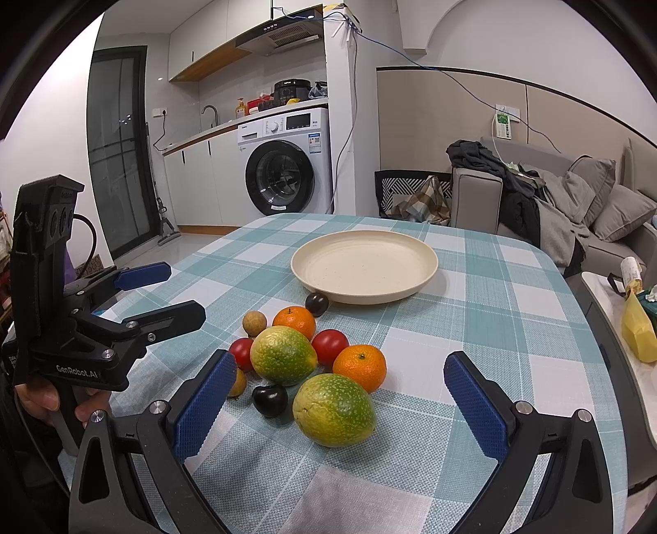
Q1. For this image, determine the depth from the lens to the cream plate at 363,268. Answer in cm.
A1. 37.0cm

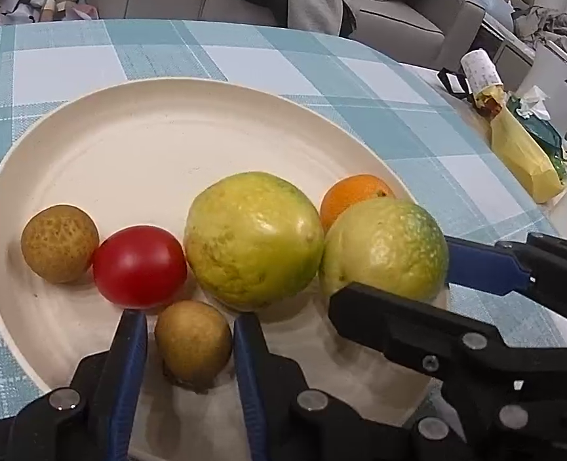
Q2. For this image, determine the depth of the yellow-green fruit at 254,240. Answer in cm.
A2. 14.9cm

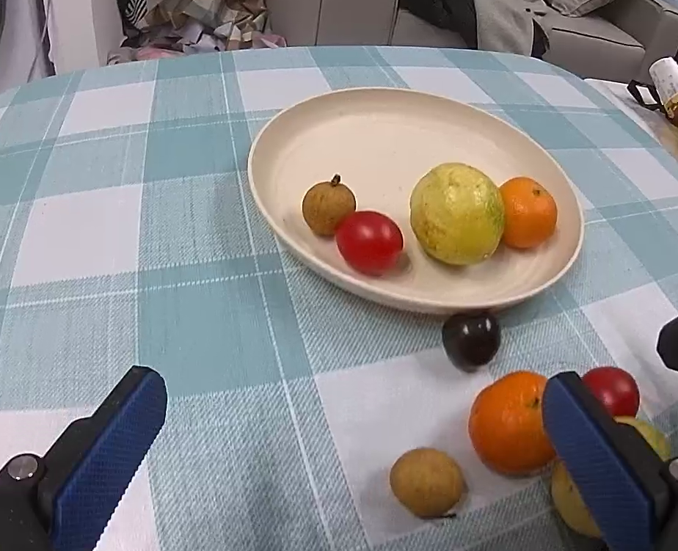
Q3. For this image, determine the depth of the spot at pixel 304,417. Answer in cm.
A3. 20.7cm

